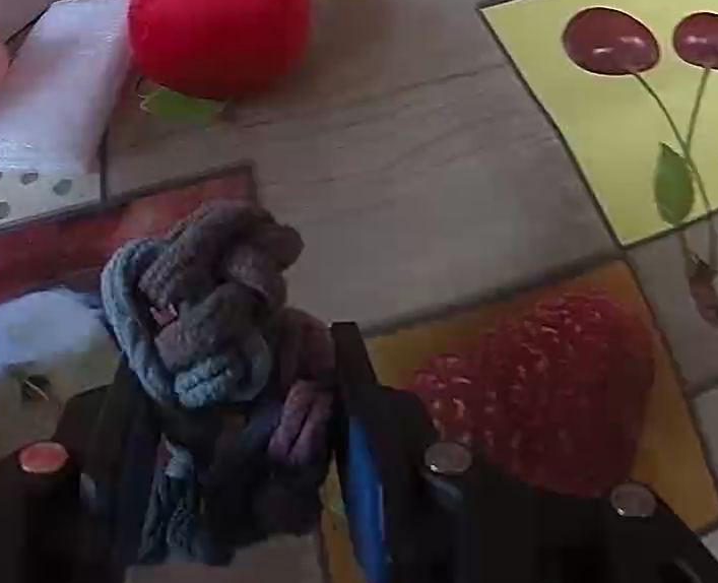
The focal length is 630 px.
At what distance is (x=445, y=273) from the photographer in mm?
183

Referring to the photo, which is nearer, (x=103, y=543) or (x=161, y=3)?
(x=103, y=543)

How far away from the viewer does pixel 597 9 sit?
0.737 feet

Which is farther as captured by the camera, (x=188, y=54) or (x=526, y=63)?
(x=526, y=63)

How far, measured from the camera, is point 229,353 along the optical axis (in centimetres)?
10.2

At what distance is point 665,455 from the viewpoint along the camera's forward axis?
0.492 ft

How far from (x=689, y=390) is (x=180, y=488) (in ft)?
0.437

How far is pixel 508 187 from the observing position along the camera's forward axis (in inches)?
7.63

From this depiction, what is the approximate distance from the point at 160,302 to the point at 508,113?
149 millimetres

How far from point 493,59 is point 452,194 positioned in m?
0.064

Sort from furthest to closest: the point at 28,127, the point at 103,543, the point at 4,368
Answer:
the point at 28,127, the point at 4,368, the point at 103,543

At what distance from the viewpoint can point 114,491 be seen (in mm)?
79

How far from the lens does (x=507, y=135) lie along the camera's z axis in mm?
204

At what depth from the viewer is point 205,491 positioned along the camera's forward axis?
10.4 cm

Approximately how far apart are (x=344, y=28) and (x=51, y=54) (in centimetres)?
12.3

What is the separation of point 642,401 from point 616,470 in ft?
0.066

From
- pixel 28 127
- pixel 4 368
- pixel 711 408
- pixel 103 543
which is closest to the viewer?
pixel 103 543

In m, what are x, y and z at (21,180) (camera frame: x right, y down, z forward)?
(-0.132, -0.041, 0.218)

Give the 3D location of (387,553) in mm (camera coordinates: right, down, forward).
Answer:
(5, 34, 76)

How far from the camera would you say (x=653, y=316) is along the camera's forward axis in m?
0.168

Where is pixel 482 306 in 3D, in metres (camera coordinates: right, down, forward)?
(0.035, 0.005, 0.177)

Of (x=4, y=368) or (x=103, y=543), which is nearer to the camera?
(x=103, y=543)

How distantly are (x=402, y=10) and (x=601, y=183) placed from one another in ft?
0.363
